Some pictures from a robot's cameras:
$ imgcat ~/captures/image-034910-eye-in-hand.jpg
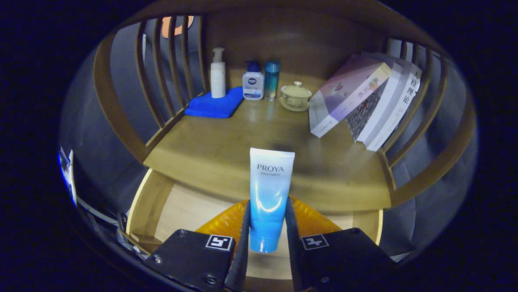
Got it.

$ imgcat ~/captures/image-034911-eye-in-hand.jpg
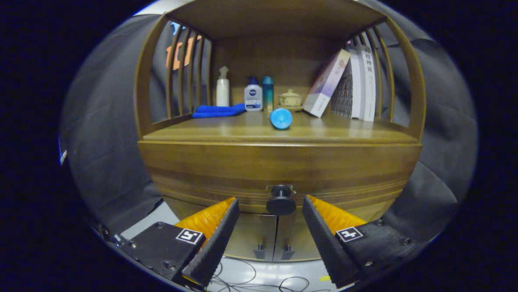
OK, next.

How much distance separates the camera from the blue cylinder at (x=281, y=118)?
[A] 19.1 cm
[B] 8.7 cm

A

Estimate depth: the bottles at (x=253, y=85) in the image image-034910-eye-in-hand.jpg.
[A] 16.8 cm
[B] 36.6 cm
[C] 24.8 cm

B

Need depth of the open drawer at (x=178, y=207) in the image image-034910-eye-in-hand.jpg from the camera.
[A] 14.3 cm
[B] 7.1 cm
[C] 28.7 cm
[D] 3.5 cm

C

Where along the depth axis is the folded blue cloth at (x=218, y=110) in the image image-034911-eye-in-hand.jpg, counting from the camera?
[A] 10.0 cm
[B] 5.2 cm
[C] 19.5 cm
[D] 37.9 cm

D

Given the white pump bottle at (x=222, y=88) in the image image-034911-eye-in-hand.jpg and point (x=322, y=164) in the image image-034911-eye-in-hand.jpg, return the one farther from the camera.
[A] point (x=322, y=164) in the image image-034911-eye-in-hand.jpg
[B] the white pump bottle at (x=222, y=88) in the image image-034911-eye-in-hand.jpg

B

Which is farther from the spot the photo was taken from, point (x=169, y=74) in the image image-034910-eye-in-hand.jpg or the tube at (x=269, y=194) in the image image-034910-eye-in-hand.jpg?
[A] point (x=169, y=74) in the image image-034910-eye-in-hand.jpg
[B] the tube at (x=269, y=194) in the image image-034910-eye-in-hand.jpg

A

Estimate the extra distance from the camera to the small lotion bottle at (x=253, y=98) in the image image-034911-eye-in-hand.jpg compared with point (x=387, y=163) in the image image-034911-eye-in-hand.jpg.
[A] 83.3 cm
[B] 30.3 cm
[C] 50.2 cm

B

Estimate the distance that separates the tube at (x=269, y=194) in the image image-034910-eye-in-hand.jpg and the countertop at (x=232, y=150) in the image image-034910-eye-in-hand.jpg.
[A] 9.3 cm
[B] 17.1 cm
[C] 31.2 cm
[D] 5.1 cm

B

